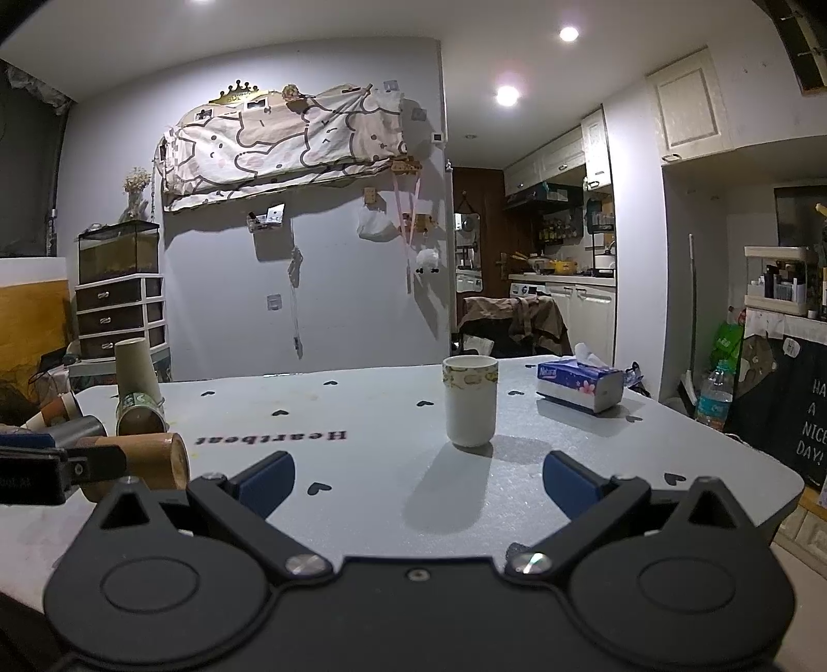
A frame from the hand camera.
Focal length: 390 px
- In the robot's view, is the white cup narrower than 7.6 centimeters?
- yes
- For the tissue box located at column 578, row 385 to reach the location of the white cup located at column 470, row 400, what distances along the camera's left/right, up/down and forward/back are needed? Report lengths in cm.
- left 18 centimeters, down 1 centimeter, back 10 centimeters
